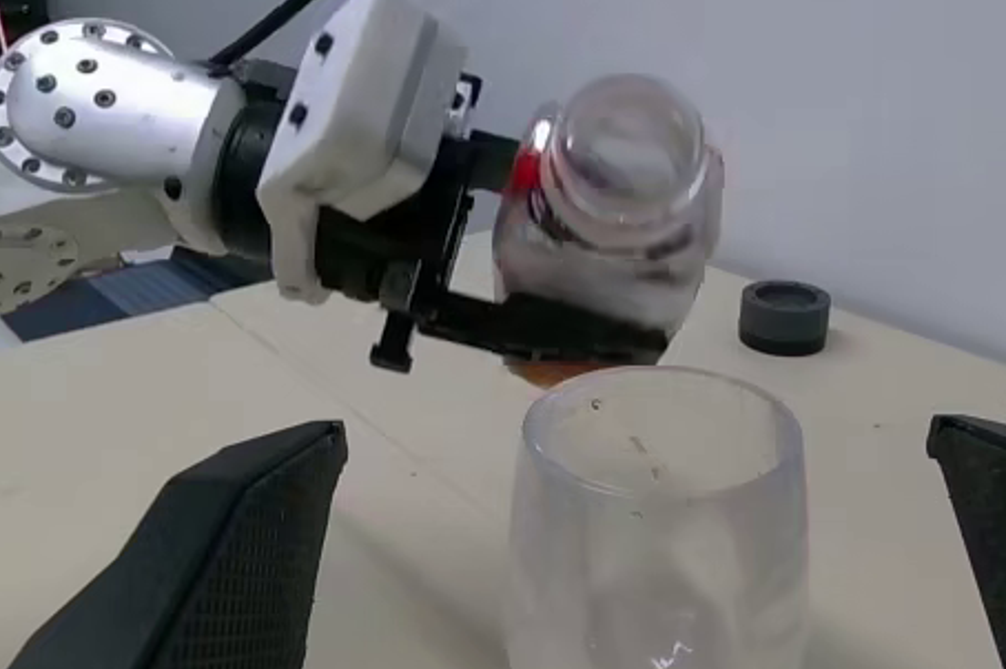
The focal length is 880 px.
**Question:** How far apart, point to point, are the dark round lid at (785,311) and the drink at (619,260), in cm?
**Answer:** approximately 41.6 centimetres

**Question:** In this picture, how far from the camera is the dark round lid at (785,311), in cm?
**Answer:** approximately 61.8 centimetres

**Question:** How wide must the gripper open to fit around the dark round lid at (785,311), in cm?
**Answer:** approximately 6.2 centimetres

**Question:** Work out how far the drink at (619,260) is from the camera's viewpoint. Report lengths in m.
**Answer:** approximately 0.230 metres

